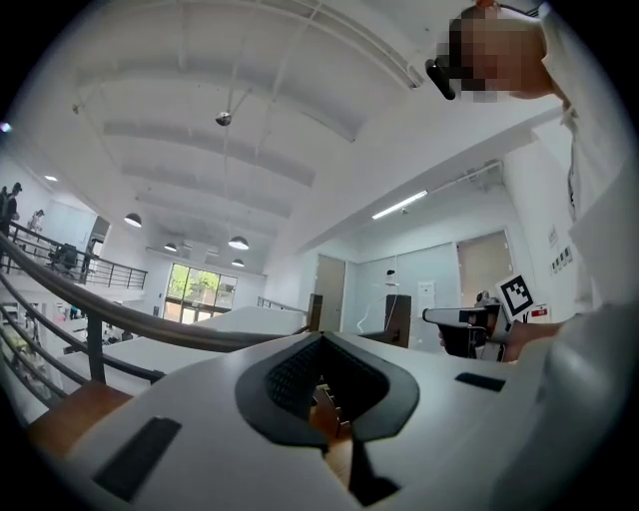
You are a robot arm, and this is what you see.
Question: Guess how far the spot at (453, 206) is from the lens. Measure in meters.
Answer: 2.240

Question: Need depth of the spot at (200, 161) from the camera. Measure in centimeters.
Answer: 253.4

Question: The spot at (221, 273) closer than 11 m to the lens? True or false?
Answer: True

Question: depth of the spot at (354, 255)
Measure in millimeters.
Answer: 4266

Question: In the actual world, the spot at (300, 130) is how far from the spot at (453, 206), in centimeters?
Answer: 313.7

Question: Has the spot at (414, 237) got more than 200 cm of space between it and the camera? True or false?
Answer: True

